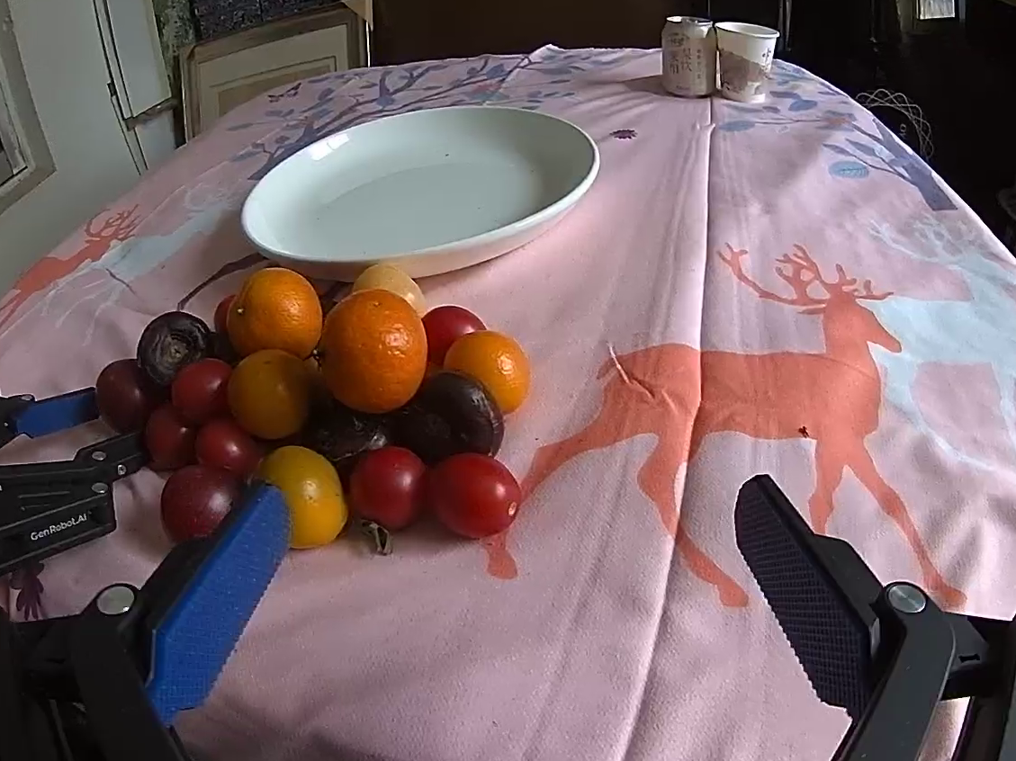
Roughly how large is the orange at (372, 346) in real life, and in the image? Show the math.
True size ≈ 4.4 cm
Opposite edges: (370, 290), (376, 412)
Size in the image = √((376 − 370)² + (412 − 290)²) = 122 px
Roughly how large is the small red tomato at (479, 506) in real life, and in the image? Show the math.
True size ≈ 3.1 cm
Opposite edges: (454, 455), (494, 534)
Size in the image = √((494 − 454)² + (534 − 455)²) = 89 px
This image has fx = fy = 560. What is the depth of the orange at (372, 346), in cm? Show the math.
Depth = focal length × true size / size in the image = 560 × 4.4 / 122 = 20.2 cm
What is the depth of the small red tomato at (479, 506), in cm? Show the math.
Depth = focal length × true size / size in the image = 560 × 3.1 / 89 = 19.5 cm
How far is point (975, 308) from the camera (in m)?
0.246
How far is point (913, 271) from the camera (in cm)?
28.2
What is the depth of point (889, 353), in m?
0.234
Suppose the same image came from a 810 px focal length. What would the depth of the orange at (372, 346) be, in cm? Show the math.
Depth = focal length × true size / size in the image = 810 × 4.4 / 122 = 29.2 cm
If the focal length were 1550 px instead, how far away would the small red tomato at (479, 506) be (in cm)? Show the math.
Depth = focal length × true size / size in the image = 1550 × 3.1 / 89 = 54.0 cm
